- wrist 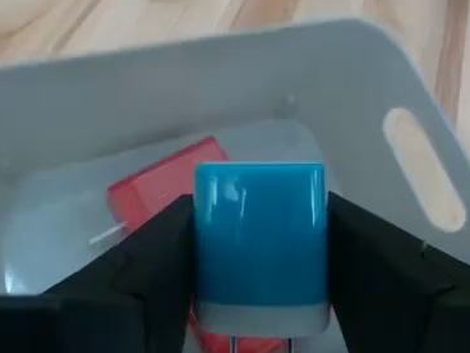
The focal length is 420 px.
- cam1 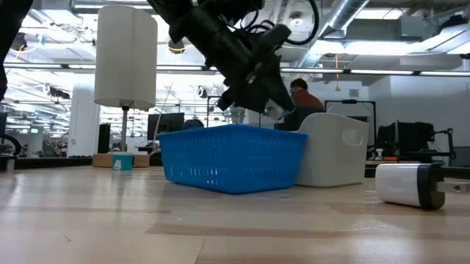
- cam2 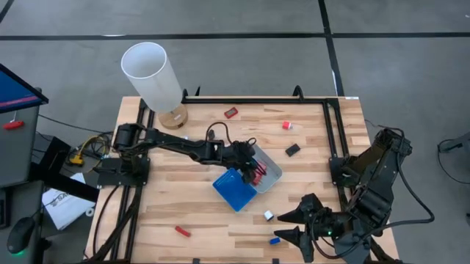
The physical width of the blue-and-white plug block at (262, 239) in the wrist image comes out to 27 millimeters.
